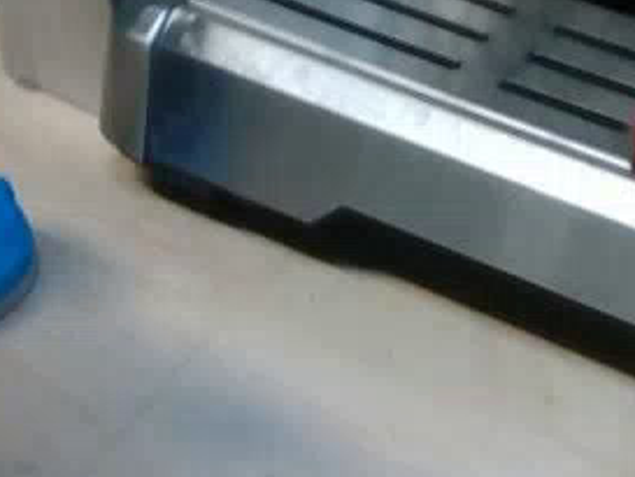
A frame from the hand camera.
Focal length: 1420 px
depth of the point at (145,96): 40.2 centimetres
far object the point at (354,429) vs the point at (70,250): the point at (70,250)
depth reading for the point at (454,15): 39.3 centimetres
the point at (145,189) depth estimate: 42.8 centimetres
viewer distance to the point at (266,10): 39.4 centimetres
